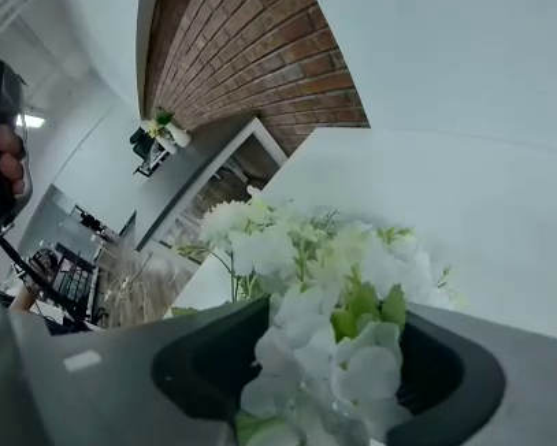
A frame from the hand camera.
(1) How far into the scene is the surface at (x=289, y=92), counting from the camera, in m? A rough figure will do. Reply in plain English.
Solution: The range from the camera to the surface at (x=289, y=92) is 0.64 m.
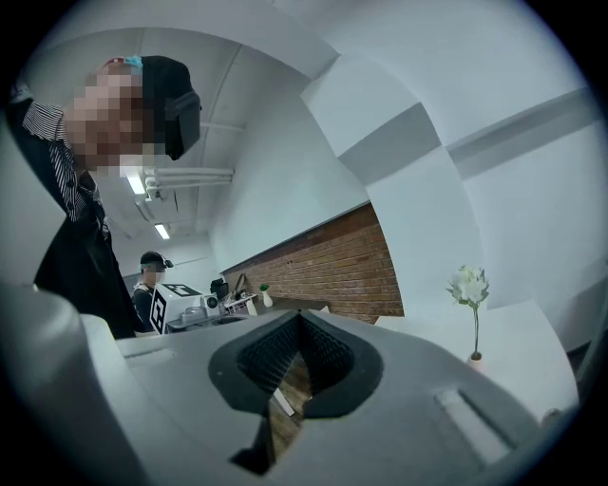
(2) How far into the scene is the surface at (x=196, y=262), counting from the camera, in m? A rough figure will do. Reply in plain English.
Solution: The range from the camera to the surface at (x=196, y=262) is 3.99 m.
